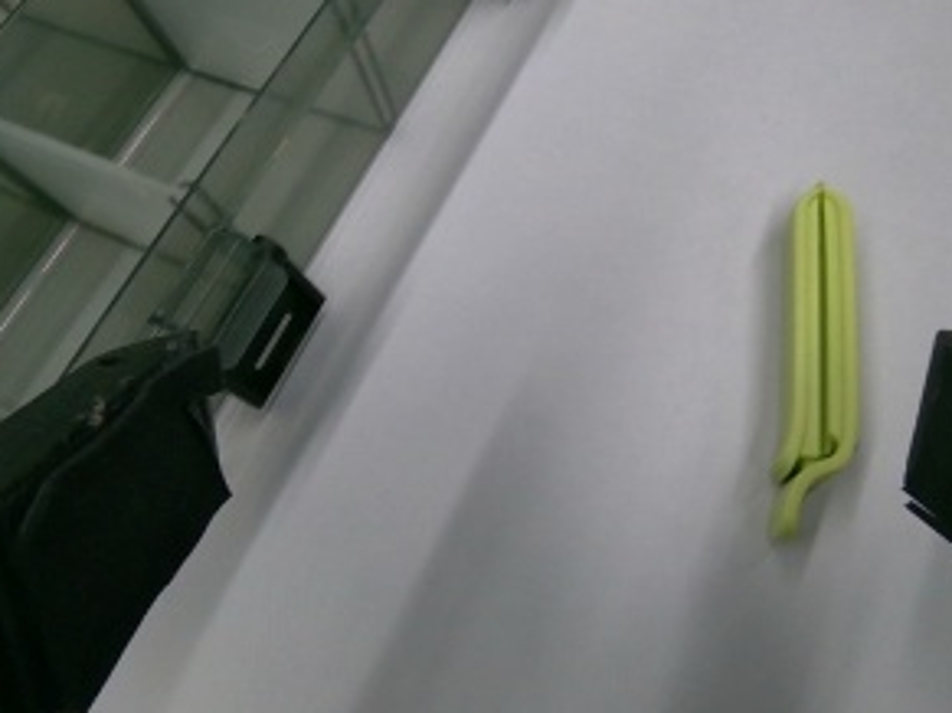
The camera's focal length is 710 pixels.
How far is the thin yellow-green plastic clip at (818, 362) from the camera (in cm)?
12.3
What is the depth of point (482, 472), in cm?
13.7
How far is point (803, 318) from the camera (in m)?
0.127
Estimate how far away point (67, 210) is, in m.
0.166
